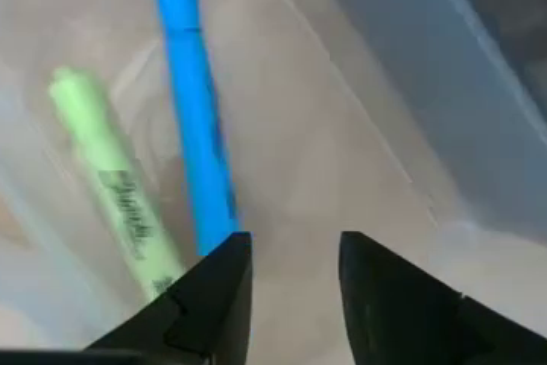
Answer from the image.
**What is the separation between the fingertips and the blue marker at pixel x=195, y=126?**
about 9.5 cm

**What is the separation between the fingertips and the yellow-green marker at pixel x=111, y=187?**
about 9.4 cm

